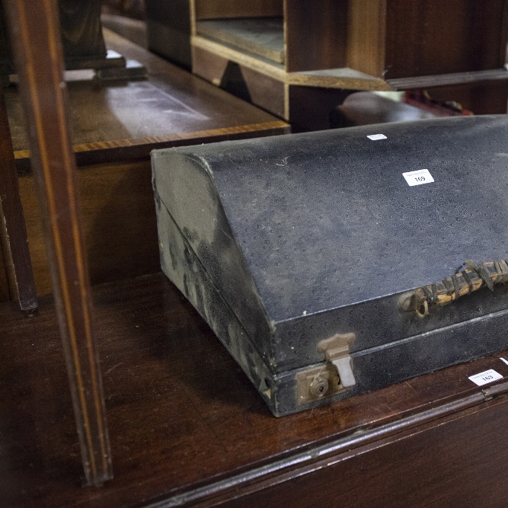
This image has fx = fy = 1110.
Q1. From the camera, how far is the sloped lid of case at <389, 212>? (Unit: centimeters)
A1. approximately 128 cm

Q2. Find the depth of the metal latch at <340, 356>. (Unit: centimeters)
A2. approximately 120 cm

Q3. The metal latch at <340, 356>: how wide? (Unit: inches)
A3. approximately 1 in

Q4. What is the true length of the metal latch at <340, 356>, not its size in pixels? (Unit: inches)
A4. approximately 2 in

